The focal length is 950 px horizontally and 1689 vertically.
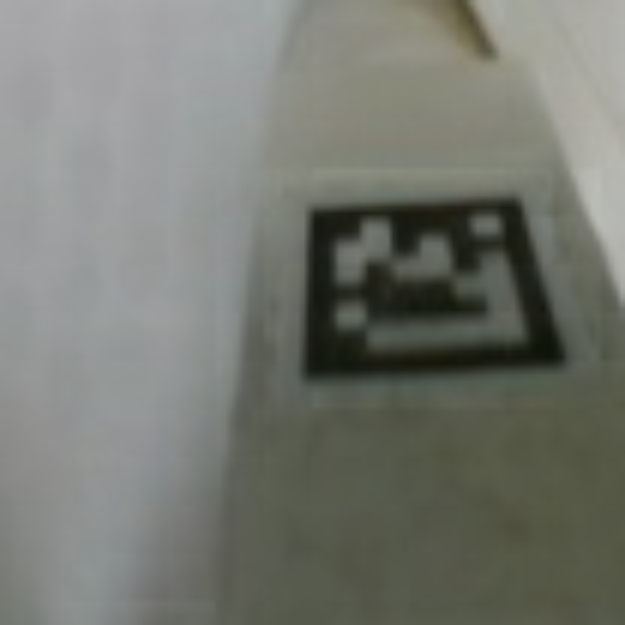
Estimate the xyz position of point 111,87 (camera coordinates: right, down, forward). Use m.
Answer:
(-0.029, -0.019, 0.140)

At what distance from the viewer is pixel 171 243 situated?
0.478ft

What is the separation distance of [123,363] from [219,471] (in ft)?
0.06

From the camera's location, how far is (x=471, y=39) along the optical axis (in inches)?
4.63

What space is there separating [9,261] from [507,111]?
0.08m

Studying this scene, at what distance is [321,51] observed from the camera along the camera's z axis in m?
0.12

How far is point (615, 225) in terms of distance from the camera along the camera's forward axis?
0.12 metres

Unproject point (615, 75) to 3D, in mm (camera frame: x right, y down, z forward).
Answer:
(37, -16, 114)

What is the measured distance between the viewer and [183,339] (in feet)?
0.49

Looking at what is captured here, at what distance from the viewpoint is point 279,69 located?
0.447 feet

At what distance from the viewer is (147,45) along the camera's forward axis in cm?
13.8

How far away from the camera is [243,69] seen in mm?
139

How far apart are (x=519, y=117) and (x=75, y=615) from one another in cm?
9.3

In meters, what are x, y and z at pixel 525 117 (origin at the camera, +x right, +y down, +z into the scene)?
(0.024, -0.012, 0.104)

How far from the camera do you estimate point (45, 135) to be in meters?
0.14
